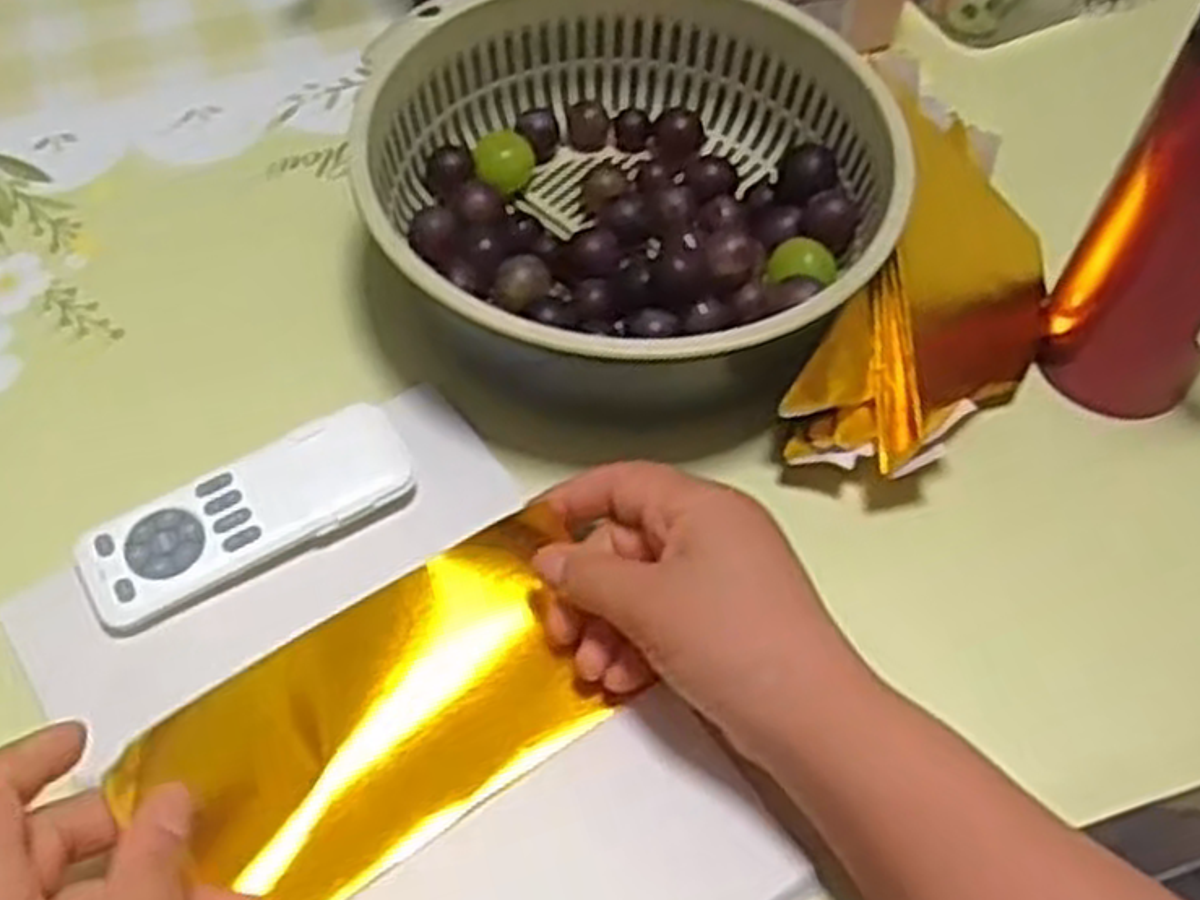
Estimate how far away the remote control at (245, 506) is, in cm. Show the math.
Opposite edges: (85, 594), (403, 440)
True size parallel to the image plane: about 13.6 cm
Apparent size = sqrt((403 - 85)^2 + (594 - 440)^2) = 353 px
Focal length: about 1230 px
Distance from the camera = focal length * true size / apparent size = 1230 * 13.6 / 353 = 47.4 cm
